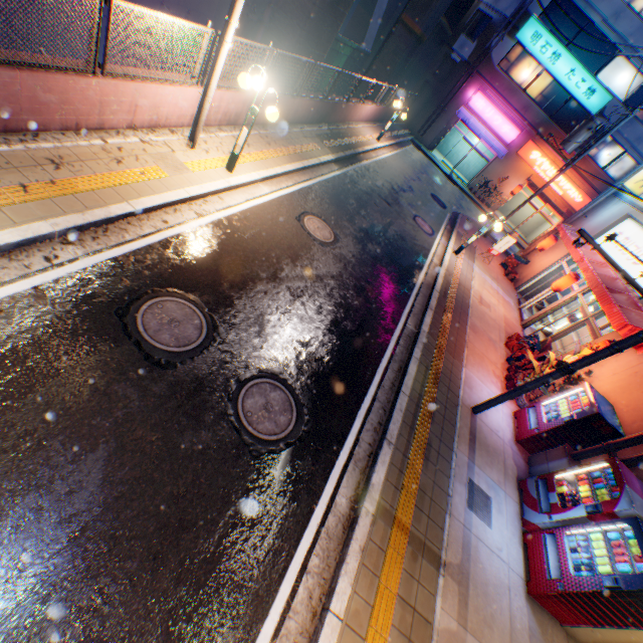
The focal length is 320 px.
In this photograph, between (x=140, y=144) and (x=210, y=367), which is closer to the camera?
(x=210, y=367)

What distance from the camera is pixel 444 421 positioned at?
291 inches

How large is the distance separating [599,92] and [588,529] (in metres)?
28.7

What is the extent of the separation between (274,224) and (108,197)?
12.5ft

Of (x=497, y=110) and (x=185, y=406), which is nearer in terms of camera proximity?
(x=185, y=406)

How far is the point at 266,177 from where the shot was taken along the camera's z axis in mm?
9250

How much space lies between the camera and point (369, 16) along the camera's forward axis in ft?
151

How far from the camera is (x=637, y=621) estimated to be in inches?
199

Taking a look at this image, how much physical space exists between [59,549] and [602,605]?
7.77 m

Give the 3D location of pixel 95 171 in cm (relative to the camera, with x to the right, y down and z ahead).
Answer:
(-408, -272, 581)

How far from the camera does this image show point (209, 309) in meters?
5.75

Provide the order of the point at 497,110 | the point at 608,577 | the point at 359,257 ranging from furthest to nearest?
the point at 497,110 > the point at 359,257 > the point at 608,577

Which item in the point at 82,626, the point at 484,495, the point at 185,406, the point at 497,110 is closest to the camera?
the point at 82,626

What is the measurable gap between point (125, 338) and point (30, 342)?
1.01m

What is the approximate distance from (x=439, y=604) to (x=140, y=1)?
25.5m

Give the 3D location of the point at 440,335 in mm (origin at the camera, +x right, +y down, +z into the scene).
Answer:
(3590, 409, 9695)

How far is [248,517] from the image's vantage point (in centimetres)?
423

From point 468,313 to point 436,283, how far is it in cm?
165

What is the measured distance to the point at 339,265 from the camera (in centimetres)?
910

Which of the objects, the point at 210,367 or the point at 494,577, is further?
the point at 494,577

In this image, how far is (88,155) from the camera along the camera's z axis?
5938 mm

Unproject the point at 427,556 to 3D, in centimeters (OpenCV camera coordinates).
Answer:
(170, 376, 516)

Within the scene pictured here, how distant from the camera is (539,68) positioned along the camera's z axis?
23.0 m
